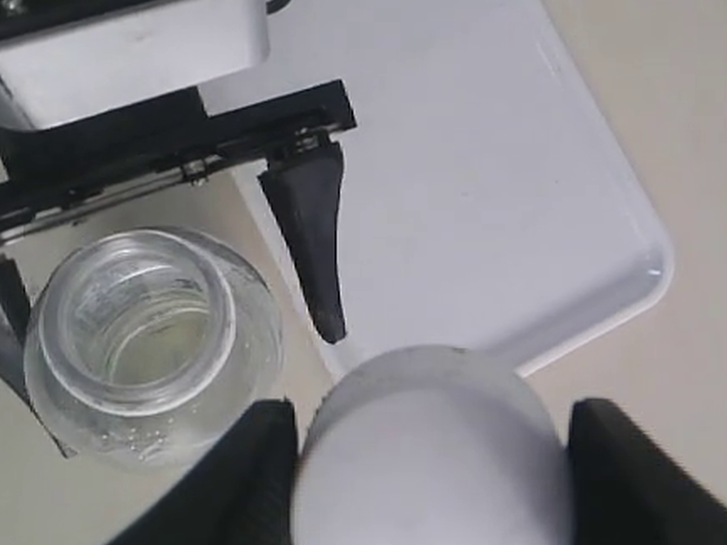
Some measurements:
Input: Camera distance of the white tray seen at (463, 147)? Report lengths in metres. A rough figure will do.
Output: Around 0.44 m
Input: I'd like the distance from the camera to the point at (411, 197). Report lengths in metres. A rough figure will do.
Output: Around 0.43 m
Input: farther from camera: the point at (15, 522) or the point at (599, 194)?
Output: The point at (599, 194)
